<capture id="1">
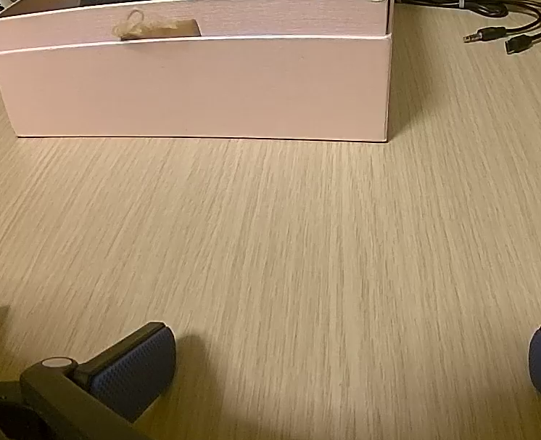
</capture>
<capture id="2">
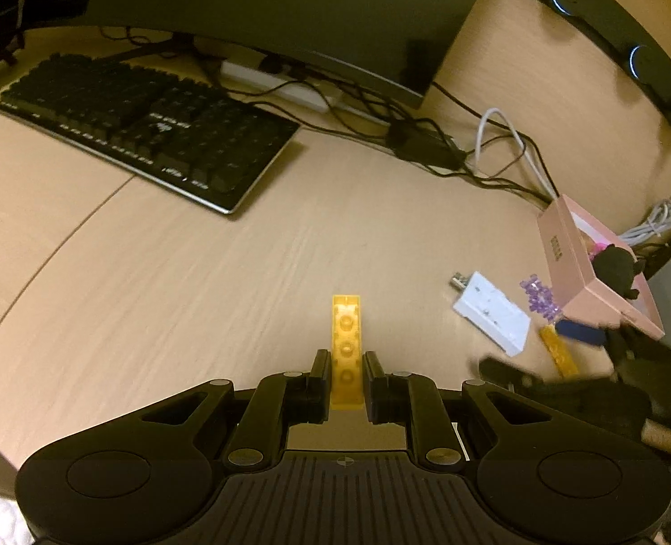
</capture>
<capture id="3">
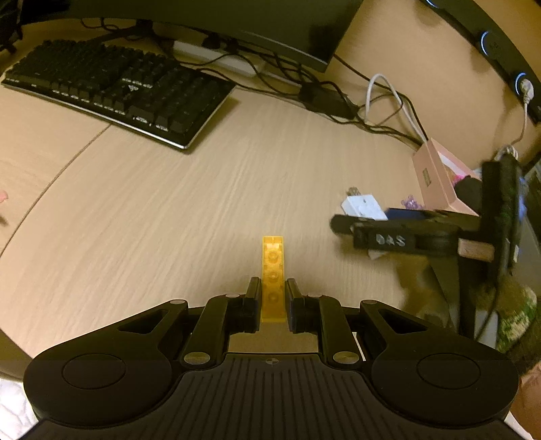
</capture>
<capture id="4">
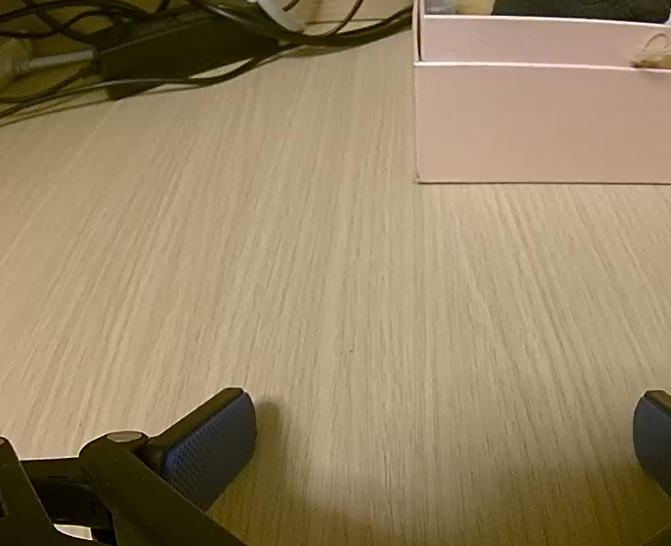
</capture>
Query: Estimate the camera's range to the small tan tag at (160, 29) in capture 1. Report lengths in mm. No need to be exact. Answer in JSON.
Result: {"value_mm": 225}
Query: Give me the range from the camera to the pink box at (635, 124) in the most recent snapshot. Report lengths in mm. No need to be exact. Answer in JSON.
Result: {"value_mm": 217}
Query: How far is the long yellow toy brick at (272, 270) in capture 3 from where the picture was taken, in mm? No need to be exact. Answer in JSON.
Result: {"value_mm": 154}
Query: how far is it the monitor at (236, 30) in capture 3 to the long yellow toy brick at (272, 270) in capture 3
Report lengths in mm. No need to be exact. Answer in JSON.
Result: {"value_mm": 337}
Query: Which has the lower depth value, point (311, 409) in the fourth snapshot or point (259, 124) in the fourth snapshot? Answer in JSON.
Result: {"value": "point (311, 409) in the fourth snapshot"}
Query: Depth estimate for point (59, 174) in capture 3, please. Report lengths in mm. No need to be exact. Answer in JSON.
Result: {"value_mm": 186}
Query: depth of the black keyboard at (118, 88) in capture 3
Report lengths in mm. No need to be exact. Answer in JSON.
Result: {"value_mm": 236}
